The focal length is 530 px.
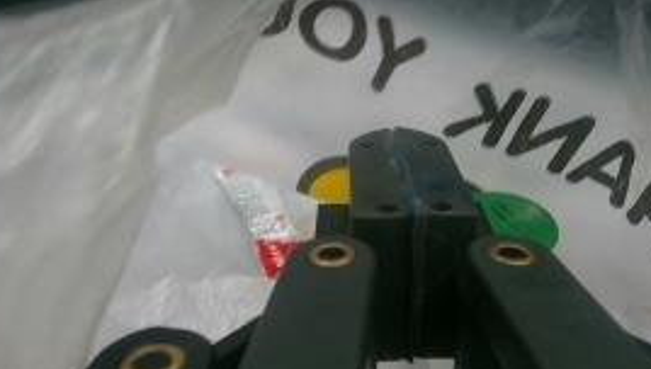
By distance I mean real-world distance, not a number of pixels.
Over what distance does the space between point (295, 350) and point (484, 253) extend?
3.5 cm

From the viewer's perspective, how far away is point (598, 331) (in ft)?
0.197

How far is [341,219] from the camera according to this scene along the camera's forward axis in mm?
104

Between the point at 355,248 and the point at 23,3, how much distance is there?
6.064ft

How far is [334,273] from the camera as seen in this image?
0.246ft

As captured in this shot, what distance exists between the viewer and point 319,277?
0.244ft

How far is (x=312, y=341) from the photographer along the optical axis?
0.201 feet

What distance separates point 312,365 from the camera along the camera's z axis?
57mm

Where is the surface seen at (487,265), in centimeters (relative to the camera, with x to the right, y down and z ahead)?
(2.4, 1.2, 7.6)

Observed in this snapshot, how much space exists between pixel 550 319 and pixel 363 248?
0.029 metres

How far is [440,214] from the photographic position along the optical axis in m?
0.087

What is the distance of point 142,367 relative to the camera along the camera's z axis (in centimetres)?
6.2

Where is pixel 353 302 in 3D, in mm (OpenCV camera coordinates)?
(4, 15, 68)

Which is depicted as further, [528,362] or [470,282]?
[470,282]

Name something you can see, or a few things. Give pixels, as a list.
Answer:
- green-capped bottle (516, 219)
- red-and-white tube (256, 214)
